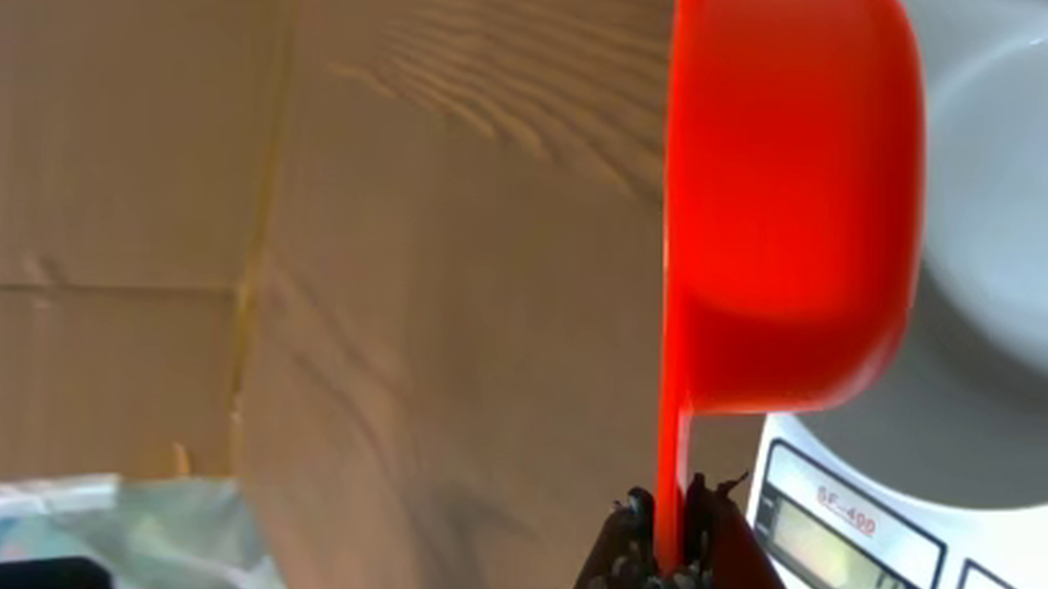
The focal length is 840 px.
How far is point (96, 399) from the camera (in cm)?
82.0
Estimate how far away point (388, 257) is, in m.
0.60
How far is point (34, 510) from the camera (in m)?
0.82
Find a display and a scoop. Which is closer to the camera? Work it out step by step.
Display: at (855, 577), depth ≈ 25.5 cm
Scoop: at (793, 164), depth ≈ 8.9 cm
Compare the depths: 8.9 < 25.5
Closer: scoop
